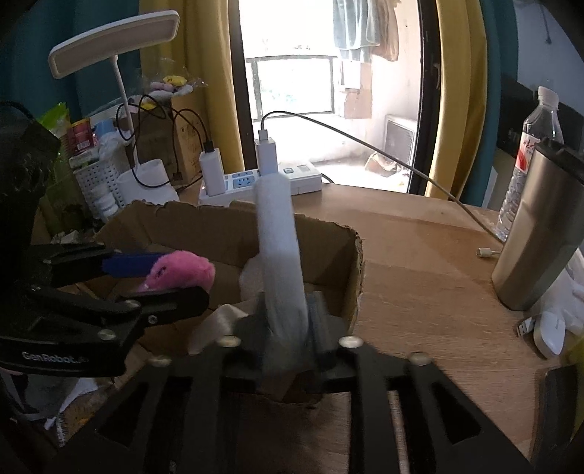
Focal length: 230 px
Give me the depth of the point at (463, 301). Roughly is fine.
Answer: about 173 millimeters
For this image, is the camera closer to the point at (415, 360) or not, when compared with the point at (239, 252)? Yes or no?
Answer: yes
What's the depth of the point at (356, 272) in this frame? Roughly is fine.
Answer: about 139 millimeters
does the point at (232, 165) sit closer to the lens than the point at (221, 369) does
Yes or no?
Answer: no
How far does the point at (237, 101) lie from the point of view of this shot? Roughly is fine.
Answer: about 570 millimeters
